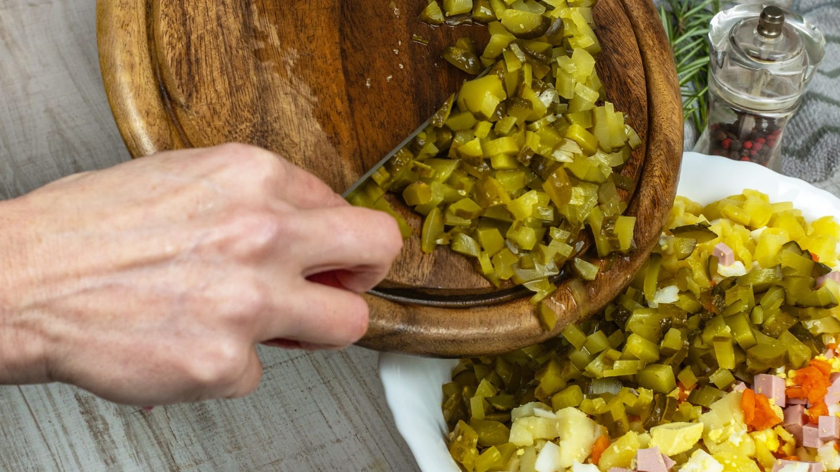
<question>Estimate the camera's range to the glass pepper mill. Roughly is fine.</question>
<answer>about 69 centimeters</answer>
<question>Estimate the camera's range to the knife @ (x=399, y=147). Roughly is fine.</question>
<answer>about 54 centimeters</answer>
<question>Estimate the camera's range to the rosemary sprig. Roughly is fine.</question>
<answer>about 77 centimeters</answer>
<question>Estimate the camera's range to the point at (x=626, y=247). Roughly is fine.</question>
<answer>about 54 centimeters</answer>
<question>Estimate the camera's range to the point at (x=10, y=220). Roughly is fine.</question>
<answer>about 42 centimeters</answer>
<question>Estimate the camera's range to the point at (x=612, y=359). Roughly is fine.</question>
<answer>about 57 centimeters</answer>
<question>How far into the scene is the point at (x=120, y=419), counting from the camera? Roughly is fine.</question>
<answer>about 62 centimeters</answer>
